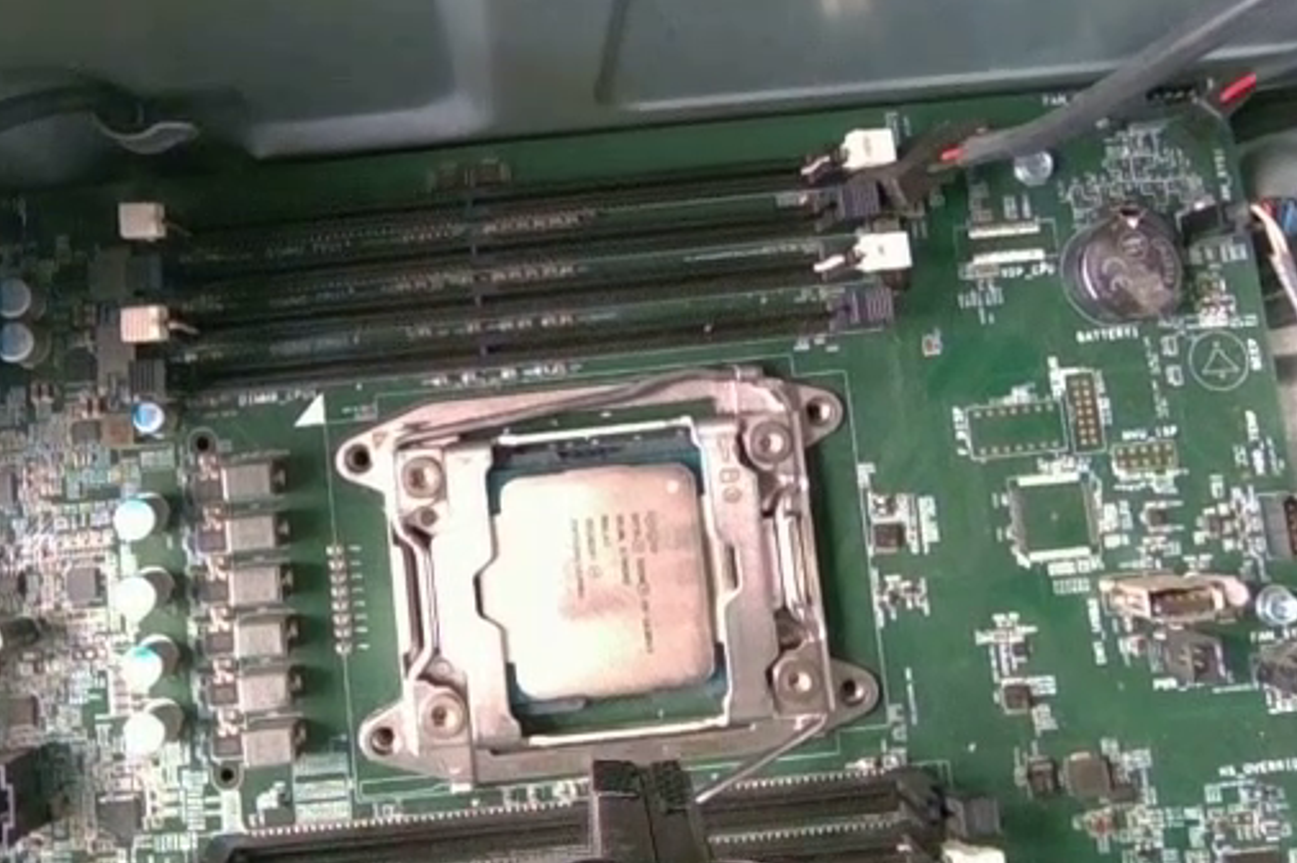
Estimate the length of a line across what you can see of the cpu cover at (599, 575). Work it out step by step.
Real size ~ 8.3 cm
Endpoints: (396, 597), (815, 553)
Size in the image = sqrt((815 - 396)**2 + (597 - 553)**2) = 421 px
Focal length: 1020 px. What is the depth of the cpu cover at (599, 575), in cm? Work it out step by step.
Distance from the camera = focal length * real size / size in the image = 1020 * 8.3 / 421 = 20.1 cm
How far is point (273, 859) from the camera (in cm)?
19.5
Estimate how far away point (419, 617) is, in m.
0.201
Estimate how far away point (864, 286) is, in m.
0.209
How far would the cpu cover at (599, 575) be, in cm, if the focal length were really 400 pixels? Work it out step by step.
Distance from the camera = focal length * real size / size in the image = 400 * 8.3 / 421 = 7.9 cm
